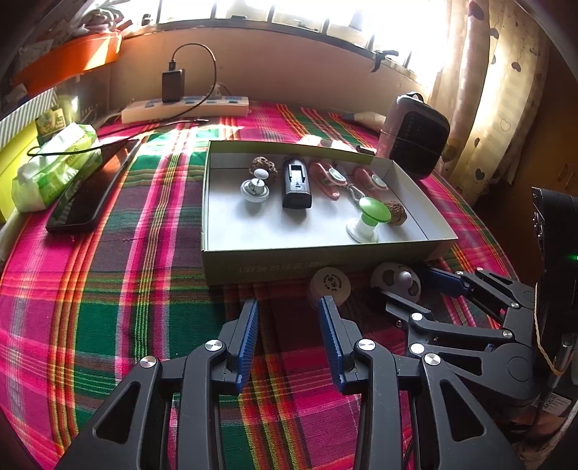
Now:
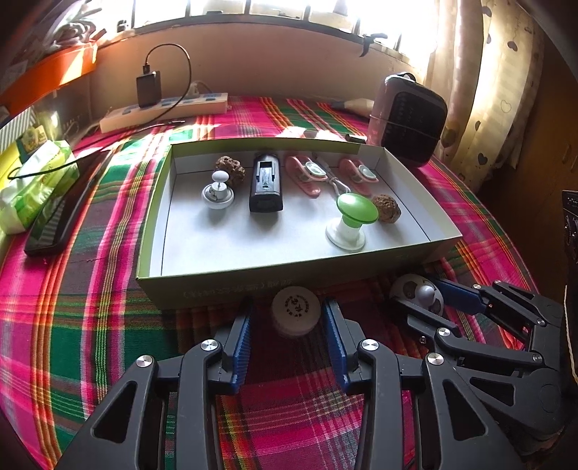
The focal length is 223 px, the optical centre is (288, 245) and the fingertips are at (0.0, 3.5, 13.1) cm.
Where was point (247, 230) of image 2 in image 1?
[282, 222]
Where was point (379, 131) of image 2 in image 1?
[388, 145]
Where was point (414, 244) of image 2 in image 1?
[415, 241]
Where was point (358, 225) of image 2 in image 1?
[375, 223]
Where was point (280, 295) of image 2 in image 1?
[318, 273]
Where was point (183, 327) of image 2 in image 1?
[230, 301]
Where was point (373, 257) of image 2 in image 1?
[388, 249]
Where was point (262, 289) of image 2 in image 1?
[305, 268]
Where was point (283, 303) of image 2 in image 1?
[322, 279]
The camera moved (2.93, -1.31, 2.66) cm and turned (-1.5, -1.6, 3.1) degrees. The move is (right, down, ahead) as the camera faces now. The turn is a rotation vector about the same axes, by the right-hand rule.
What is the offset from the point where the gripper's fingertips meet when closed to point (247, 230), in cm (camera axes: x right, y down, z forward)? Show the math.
In image 1: (282, 222)
Lens distortion: small
Without the rotation = (282, 222) rotated by (1.5, 1.6, -3.1) degrees = (287, 216)
Shift in x = 287 − 247 = 40 px
Pixels from centre = 287 − 288 = -1 px
Depth = (focal length × move right − pixels from centre × move ahead) ÷ shift = (223 × 2.93 − (-1) × 2.66) ÷ 40 = (653.39 − (-2.66)) ÷ 40 = 656.05 ÷ 40 = 16.4 cm
Right of the camera = (x − centre x) × depth ÷ focal length = (247 − 288) × 16.4 ÷ 223 = -3.0 cm
Down from the camera = (y − centre y) × depth ÷ focal length = (230 − 245) × 16.4 ÷ 223 = -1.1 cm
Offset = (right, down, depth) − fingertips = (-3.0, -1.1, 16.4) − (0.0, 3.5, 13.1) = (-3.0, -4.6, 3.3) cm
Between the fingers? no
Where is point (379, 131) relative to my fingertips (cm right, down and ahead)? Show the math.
In image 1: (388, 145)
Lens distortion: too large to triangulate
Estimated depth ≈ 26.1 cm
Right of the camera ≈ 12.6 cm
Down from the camera ≈ -15.8 cm
Offset = (right, down, depth) − fingertips = (12.6, -15.8, 26.1) − (0.0, 3.5, 13.1) = (12.6, -19.3, 13.0) cm
Between the fingers? no
